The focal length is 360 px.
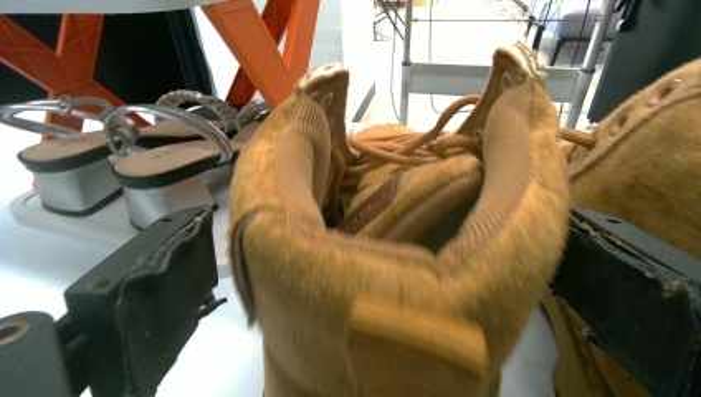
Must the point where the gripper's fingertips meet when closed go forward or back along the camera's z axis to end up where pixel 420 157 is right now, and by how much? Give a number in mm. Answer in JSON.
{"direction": "forward", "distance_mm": 63}

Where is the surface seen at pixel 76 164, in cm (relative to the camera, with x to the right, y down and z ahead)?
(-21.4, -2.6, 28.0)

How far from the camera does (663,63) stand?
128.8 cm

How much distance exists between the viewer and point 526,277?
63 millimetres

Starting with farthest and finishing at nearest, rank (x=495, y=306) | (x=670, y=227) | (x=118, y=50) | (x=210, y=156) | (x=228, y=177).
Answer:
(x=118, y=50) → (x=228, y=177) → (x=210, y=156) → (x=670, y=227) → (x=495, y=306)

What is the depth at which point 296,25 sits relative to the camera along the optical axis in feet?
0.846

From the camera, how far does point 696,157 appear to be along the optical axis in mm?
91

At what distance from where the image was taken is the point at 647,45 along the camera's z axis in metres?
1.366

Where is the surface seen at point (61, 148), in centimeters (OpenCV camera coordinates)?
(-23.0, -4.0, 28.5)

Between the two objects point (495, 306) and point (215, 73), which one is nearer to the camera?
point (495, 306)

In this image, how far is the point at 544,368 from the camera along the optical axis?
0.605ft

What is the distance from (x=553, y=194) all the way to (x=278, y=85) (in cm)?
21.1

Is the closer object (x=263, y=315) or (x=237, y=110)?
(x=263, y=315)

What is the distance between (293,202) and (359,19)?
198.7cm

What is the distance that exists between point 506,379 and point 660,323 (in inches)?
5.70

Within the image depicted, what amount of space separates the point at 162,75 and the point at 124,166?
1.432m

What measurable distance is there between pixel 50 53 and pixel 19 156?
105mm

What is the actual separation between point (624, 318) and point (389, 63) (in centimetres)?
276.9

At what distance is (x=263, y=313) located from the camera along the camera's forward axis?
6.6 cm

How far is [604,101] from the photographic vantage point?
1.600 meters

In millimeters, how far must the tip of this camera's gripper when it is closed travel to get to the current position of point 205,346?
148

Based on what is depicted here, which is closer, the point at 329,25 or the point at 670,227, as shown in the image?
the point at 670,227

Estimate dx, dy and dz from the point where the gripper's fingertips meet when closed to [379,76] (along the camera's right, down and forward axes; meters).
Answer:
(0.203, -0.869, 2.448)

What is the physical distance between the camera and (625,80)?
4.858 feet

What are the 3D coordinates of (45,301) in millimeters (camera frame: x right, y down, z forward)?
(-198, 68, 232)

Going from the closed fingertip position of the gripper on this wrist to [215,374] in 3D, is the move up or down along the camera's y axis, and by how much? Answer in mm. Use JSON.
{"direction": "down", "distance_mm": 86}

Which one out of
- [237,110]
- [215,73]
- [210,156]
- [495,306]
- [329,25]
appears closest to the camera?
[495,306]
